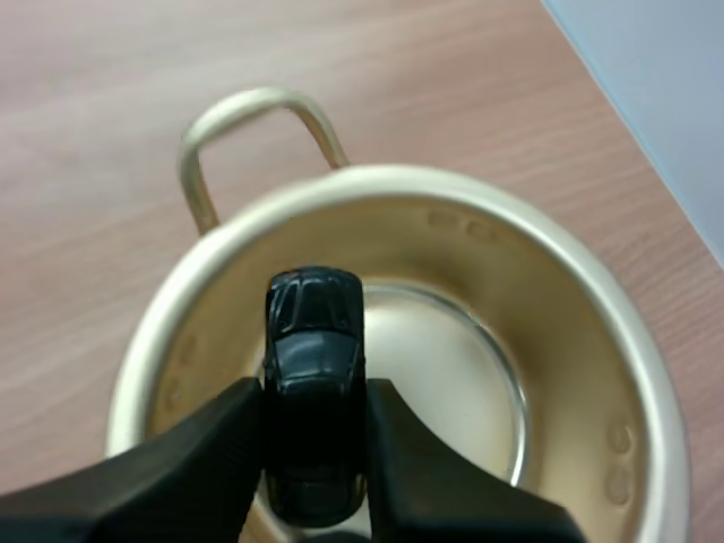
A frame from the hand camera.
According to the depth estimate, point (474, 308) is 192 millimetres from the camera.
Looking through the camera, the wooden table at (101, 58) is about 247 millimetres away.
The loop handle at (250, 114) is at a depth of 238 millimetres.
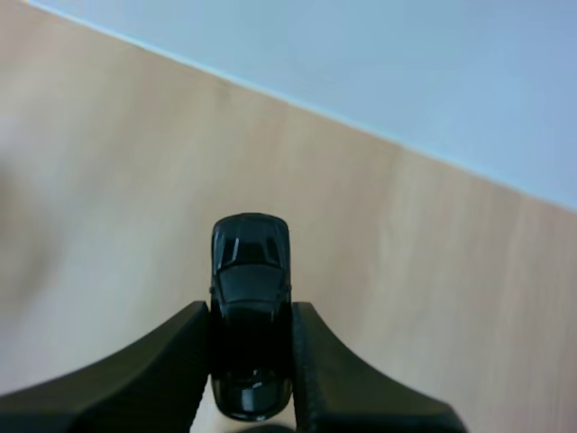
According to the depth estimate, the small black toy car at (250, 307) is 106 millimetres from the camera.
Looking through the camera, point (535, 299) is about 217 millimetres away.
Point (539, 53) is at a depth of 188 millimetres.
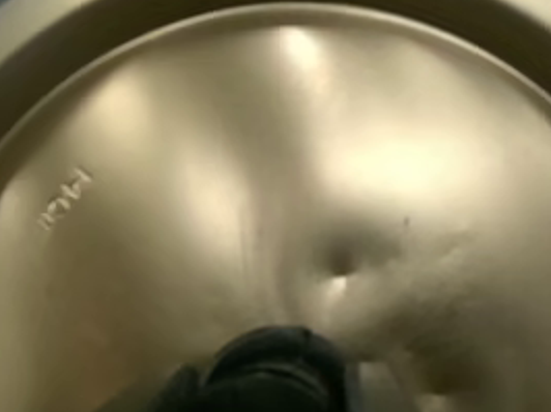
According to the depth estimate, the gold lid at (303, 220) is 152 millimetres from the camera.
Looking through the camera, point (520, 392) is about 146 millimetres away.
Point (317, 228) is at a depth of 152 millimetres.
